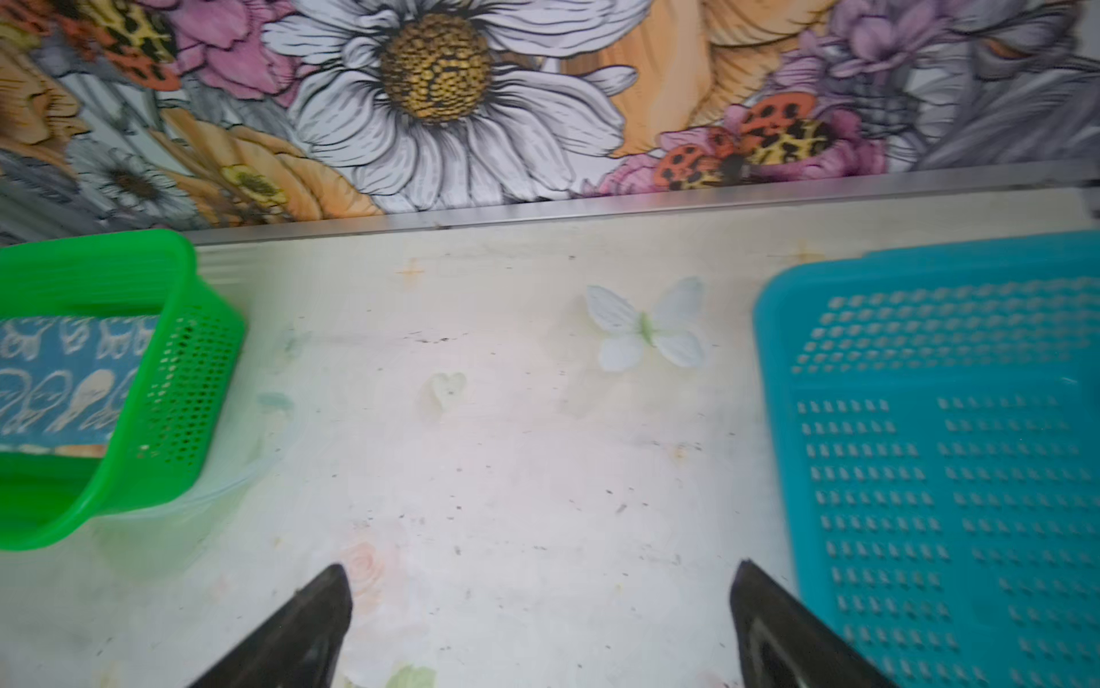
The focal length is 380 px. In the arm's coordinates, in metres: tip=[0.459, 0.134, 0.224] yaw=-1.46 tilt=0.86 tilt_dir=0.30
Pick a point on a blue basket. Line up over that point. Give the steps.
Blue basket: at (930, 354)
Going straight down, the gripper lands at: (597, 543)
Error right in the picture ~ 0.231 m
Error up in the picture ~ 0.110 m
Picture right, in the arm's axes = (cos(yaw), sin(yaw)) = (cos(-1.46), sin(-1.46)) = (0.111, -0.994)
Picture up, in the arm's axes = (-sin(yaw), cos(yaw)) = (0.994, 0.111)
Move = error right * picture right + error up * picture up = 0.231 * (0.111, -0.994) + 0.110 * (0.994, 0.111) = (0.135, -0.217) m
Goal = tip + move = (0.459, 0.134) + (0.135, -0.217) = (0.594, -0.083) m
Distance to move = sqrt(0.135**2 + (-0.217)**2) = 0.256 m
Lined up already (within 0.02 m)? 0.256 >= 0.02, so no
